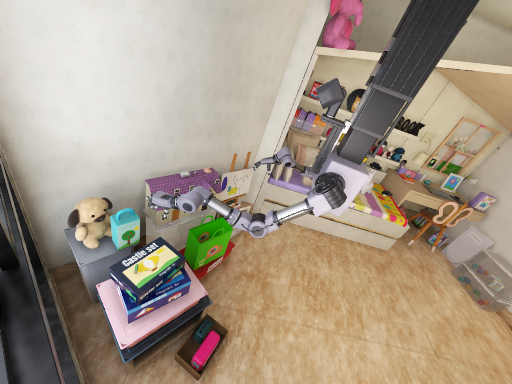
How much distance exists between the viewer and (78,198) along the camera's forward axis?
4.303 ft

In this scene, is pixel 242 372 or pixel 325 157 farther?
pixel 242 372

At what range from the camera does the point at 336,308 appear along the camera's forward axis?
6.704 feet

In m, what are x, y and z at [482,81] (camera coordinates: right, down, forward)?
(2.385, -1.164, 2.267)

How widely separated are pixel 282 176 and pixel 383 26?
7.189ft

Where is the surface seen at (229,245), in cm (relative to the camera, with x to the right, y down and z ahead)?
(-25.2, 50.9, 204.6)

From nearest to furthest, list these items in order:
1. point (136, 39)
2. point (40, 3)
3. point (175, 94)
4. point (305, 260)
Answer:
point (40, 3) < point (136, 39) < point (175, 94) < point (305, 260)

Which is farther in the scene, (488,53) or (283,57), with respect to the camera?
(488,53)

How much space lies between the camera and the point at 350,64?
2.790 m

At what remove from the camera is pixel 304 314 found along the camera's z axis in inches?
74.62

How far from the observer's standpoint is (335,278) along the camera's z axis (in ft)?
7.682

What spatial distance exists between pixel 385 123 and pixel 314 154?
2.129 metres

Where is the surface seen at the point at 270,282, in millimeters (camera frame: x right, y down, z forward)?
(138, 862, 2051)

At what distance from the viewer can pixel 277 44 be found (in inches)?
66.21

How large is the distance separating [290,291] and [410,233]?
111.73 inches

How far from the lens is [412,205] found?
12.768 feet

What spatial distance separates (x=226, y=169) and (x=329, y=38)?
143.5 cm

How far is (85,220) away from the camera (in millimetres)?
1179

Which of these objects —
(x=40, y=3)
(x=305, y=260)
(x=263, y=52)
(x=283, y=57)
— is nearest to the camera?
(x=40, y=3)

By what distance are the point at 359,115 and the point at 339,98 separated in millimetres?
106

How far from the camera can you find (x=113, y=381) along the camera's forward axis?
1217 millimetres

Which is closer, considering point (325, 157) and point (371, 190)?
point (325, 157)

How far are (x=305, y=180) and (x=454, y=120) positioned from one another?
2.452m
